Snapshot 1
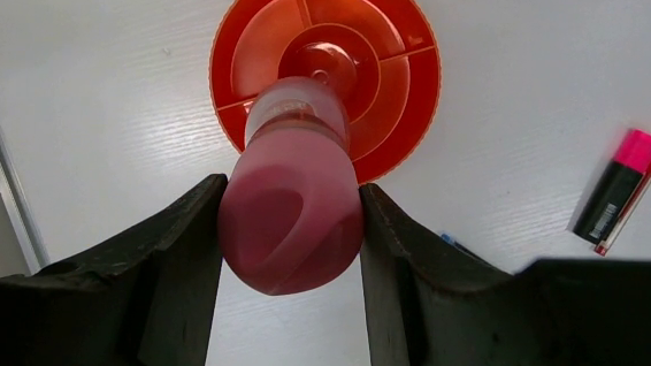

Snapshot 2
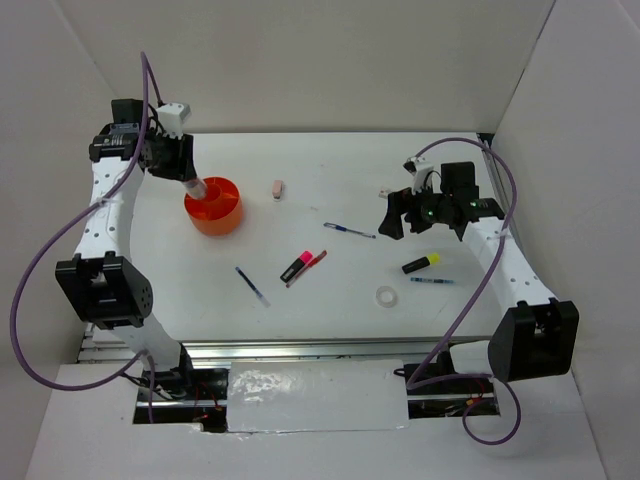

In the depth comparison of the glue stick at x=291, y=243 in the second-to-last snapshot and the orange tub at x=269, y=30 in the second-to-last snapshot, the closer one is the glue stick.
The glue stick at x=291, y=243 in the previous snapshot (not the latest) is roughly 0.039 metres across.
